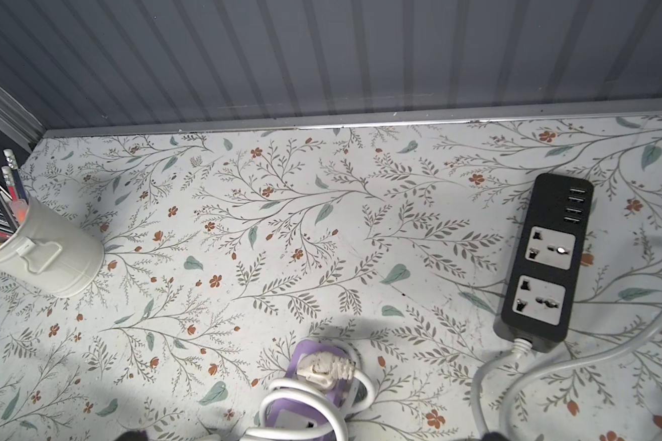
(1) distance from camera to the black power strip?
Solution: Estimated at 302 millimetres.
(2) What is the maximum extent of the black power strip?
Solution: Estimated 161 millimetres.
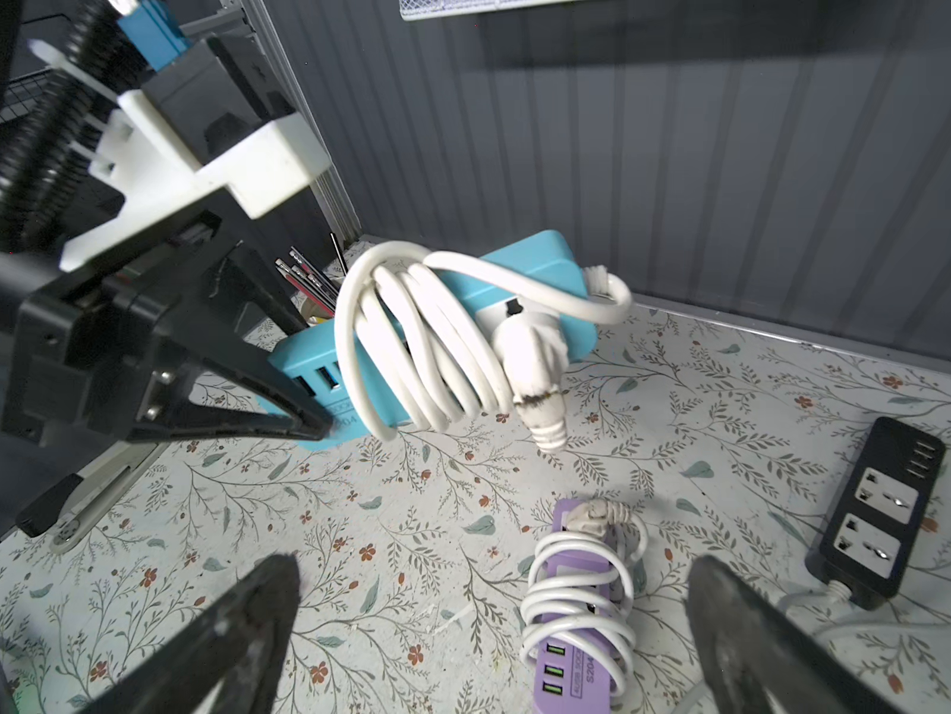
(3) distance from camera to the black power strip seen at x=880, y=513?
Solution: Estimated at 324 millimetres.
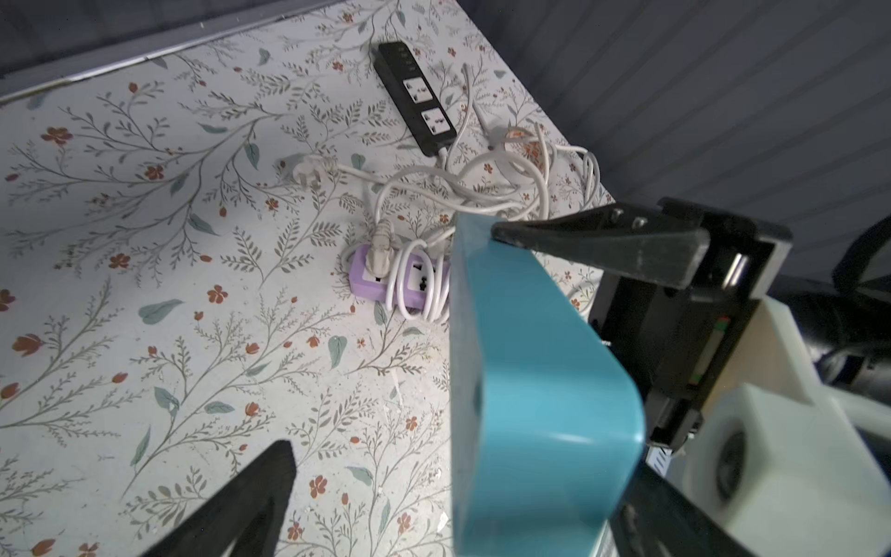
(4) distance from camera to the purple power strip seen at x=371, y=284?
Solution: Estimated at 337 millimetres.
